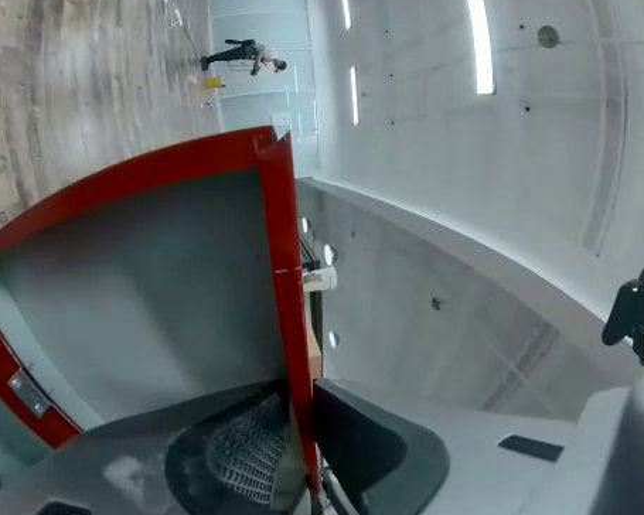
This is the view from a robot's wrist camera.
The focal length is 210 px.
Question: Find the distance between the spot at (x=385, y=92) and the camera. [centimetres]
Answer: Approximately 407.5 centimetres.

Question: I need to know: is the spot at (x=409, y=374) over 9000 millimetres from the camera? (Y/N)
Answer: N

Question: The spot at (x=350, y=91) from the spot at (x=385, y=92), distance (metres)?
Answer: Around 0.860 metres.

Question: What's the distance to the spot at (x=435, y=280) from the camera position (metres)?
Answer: About 3.598 metres from the camera.

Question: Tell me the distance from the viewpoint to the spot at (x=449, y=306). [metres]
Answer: Its depth is about 3.302 metres.

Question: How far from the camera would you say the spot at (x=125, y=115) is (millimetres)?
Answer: The spot at (x=125, y=115) sits about 807 millimetres away.

